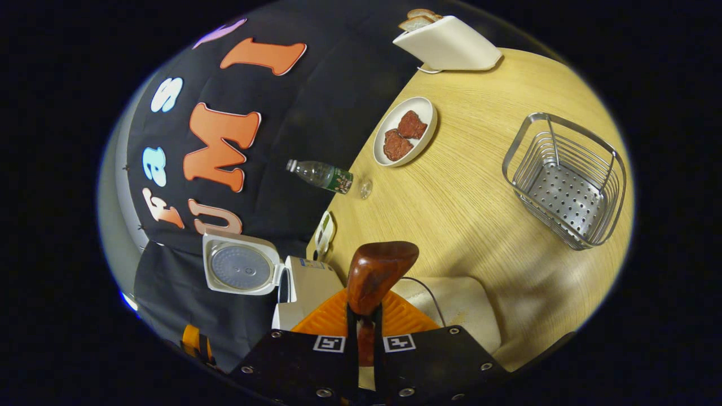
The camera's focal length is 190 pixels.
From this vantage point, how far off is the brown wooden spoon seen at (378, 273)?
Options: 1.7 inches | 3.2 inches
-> 3.2 inches
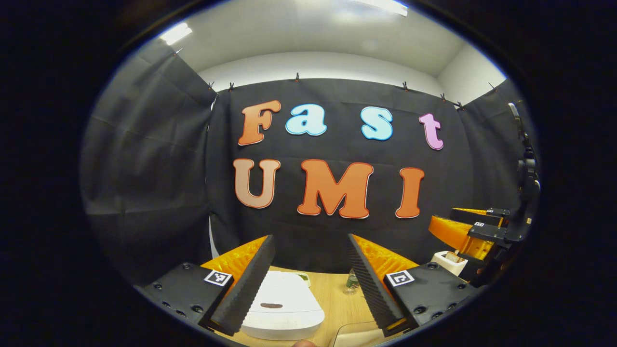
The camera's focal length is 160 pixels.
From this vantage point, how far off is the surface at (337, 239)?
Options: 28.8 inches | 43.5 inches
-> 28.8 inches
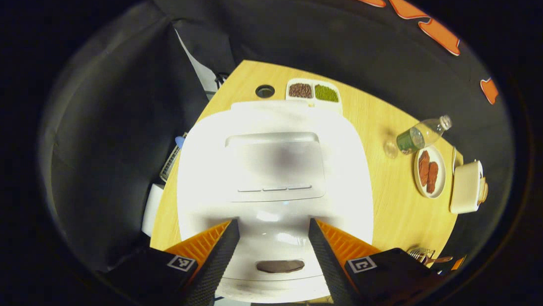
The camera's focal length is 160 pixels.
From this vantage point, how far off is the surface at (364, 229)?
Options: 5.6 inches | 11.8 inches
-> 5.6 inches
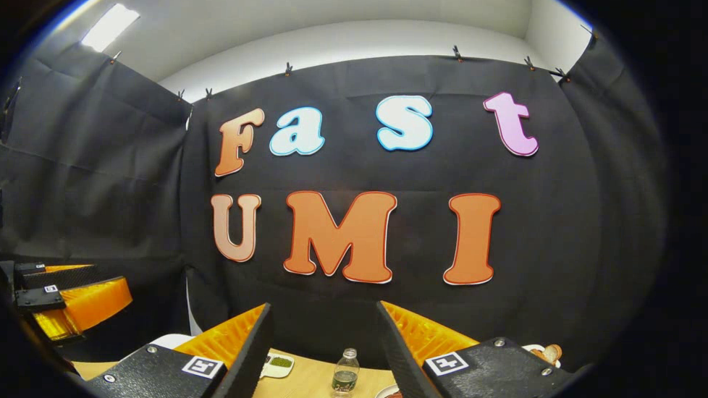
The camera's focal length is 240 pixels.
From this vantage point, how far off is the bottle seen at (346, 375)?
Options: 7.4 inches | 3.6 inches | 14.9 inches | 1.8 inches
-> 14.9 inches
